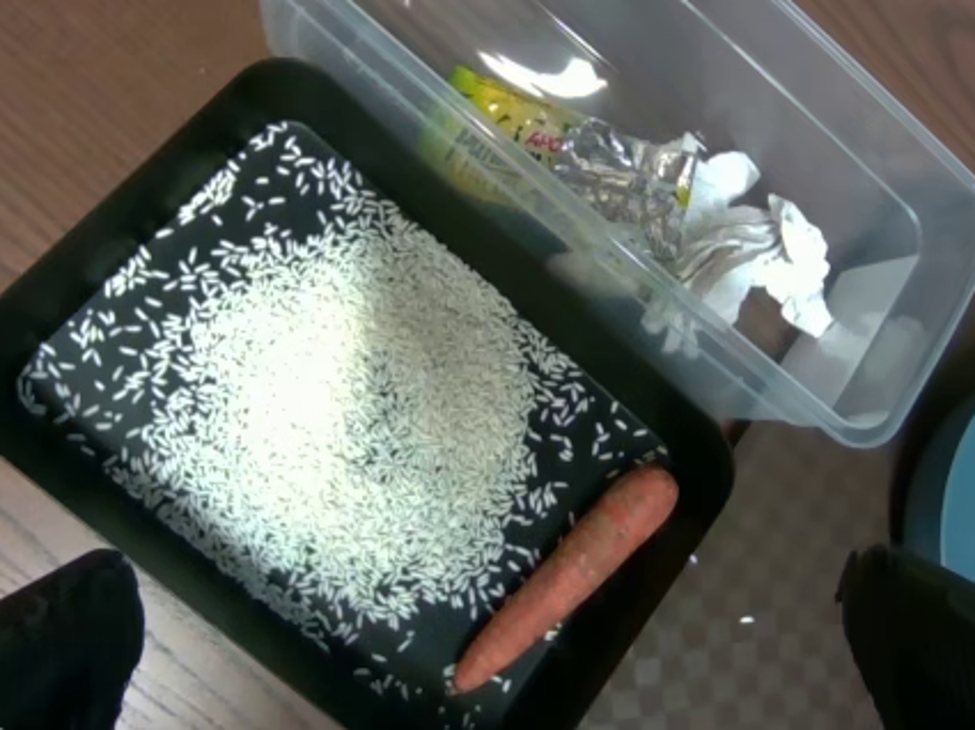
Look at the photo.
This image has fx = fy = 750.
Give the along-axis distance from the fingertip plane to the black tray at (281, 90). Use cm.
26.1
